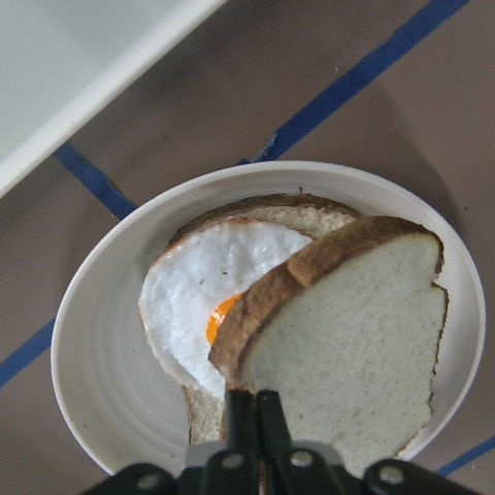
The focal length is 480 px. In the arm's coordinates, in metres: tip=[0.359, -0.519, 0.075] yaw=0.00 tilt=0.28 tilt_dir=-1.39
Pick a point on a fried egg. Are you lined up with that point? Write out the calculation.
Fried egg: pixel (212, 265)
Going straight down, the gripper lands at: (231, 303)
Gap right in the picture ~ -0.010 m
Gap up in the picture ~ 0.033 m
Picture right, in the arm's axes = (cos(yaw), sin(yaw)) = (cos(0.00), sin(0.00)) = (1.000, 0.000)
Picture up, in the arm's axes = (-sin(yaw), cos(yaw)) = (0.000, 1.000)
Move = gap right * picture right + gap up * picture up = -0.010 * (1.000, 0.000) + 0.033 * (0.000, 1.000) = (-0.010, 0.033) m
Target = tip + move = (0.359, -0.519) + (-0.010, 0.033) = (0.349, -0.486) m
Length of the move = sqrt((-0.010)**2 + 0.033**2) = 0.034 m
Lined up (within 0.02 m)? 0.034 >= 0.02, so no
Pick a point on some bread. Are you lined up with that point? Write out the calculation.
Bread: pixel (336, 330)
Going straight down, the gripper lands at: (231, 303)
Gap right in the picture ~ 0.032 m
Gap up in the picture ~ 0.021 m, ignoring height (the point only appears below the landing spot because of the viewpoint)
Picture right, in the arm's axes = (cos(yaw), sin(yaw)) = (cos(0.00), sin(0.00)) = (1.000, 0.000)
Picture up, in the arm's axes = (-sin(yaw), cos(yaw)) = (0.000, 1.000)
Move = gap right * picture right + gap up * picture up = 0.032 * (1.000, 0.000) + 0.021 * (0.000, 1.000) = (0.032, 0.021) m
Target = tip + move = (0.359, -0.519) + (0.032, 0.021) = (0.391, -0.498) m
Length of the move = sqrt(0.032**2 + 0.021**2) = 0.038 m
Lined up (within 0.02 m)? 0.038 >= 0.02, so no
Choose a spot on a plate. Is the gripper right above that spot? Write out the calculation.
Plate: pixel (124, 411)
Going straight down, the gripper lands at: (231, 303)
Gap right in the picture ~ -0.057 m
Gap up in the picture ~ -0.055 m
Picture right, in the arm's axes = (cos(yaw), sin(yaw)) = (cos(0.00), sin(0.00)) = (1.000, 0.000)
Picture up, in the arm's axes = (-sin(yaw), cos(yaw)) = (0.000, 1.000)
Move = gap right * picture right + gap up * picture up = -0.057 * (1.000, 0.000) + (-0.055) * (0.000, 1.000) = (-0.057, -0.055) m
Target = tip + move = (0.359, -0.519) + (-0.057, -0.055) = (0.302, -0.574) m
Length of the move = sqrt((-0.057)**2 + (-0.055)**2) = 0.079 m
Lined up (within 0.02 m)? 0.079 >= 0.02, so no
